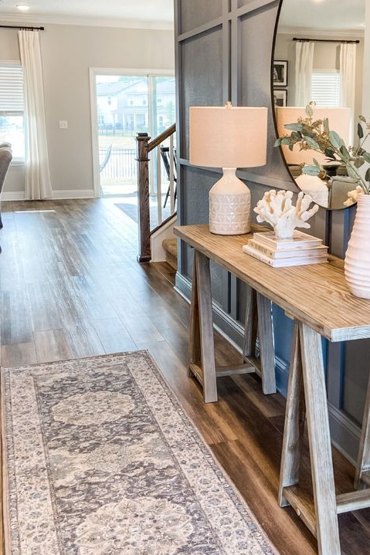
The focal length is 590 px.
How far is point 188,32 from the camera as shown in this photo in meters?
3.71

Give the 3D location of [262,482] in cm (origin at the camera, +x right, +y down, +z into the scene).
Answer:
(26, 69, 205)

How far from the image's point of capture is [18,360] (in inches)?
124

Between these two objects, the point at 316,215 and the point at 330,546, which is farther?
the point at 316,215

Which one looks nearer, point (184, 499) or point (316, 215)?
point (184, 499)

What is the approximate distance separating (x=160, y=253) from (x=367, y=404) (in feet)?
11.5

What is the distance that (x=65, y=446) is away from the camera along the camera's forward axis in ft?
7.54

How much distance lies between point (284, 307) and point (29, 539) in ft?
3.27

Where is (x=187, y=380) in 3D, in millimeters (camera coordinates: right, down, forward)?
(13, 481, 2855)

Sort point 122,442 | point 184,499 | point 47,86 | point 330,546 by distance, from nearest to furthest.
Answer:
point 330,546 < point 184,499 < point 122,442 < point 47,86

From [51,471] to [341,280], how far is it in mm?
1191

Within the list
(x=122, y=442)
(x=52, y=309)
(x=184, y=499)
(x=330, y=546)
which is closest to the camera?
(x=330, y=546)

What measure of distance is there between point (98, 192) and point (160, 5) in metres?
3.05

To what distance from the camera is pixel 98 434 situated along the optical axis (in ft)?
7.81

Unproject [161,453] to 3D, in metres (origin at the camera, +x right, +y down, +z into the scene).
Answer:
(-0.08, 0.64, 2.23)

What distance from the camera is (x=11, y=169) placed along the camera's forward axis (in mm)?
8993

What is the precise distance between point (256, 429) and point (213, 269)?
140 centimetres

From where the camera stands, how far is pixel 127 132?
9542mm

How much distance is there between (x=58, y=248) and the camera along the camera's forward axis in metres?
5.78

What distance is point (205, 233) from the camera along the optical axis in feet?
8.58

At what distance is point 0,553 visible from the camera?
69.7 inches

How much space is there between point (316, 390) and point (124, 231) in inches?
203

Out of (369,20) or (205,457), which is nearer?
(369,20)
